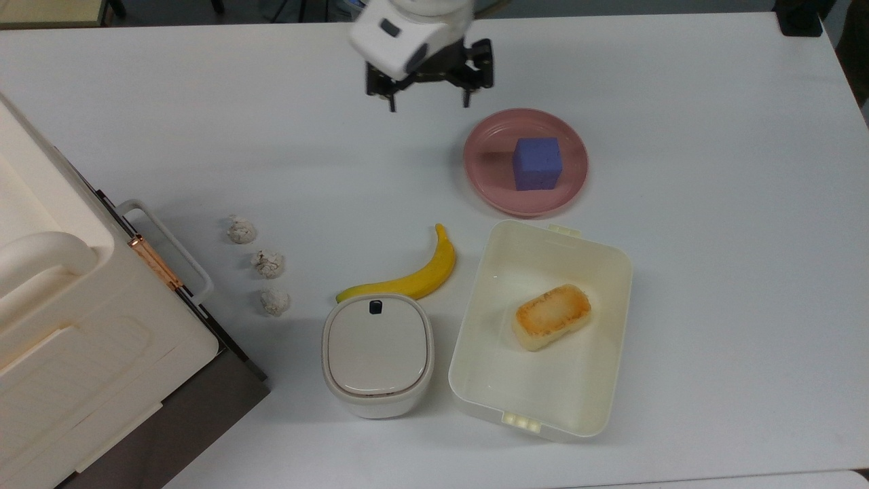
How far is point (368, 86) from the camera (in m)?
0.704
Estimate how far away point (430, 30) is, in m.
0.555
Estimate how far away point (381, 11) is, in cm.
56.4
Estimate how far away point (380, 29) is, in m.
0.562
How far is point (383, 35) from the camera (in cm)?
56.1
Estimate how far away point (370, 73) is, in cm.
67.8
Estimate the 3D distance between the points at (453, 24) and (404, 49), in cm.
5.5
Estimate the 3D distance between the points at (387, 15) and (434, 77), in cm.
14.2
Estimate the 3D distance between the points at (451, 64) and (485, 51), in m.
0.054
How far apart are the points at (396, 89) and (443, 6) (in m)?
0.182
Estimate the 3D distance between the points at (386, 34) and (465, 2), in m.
0.078
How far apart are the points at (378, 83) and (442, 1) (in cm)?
19.5
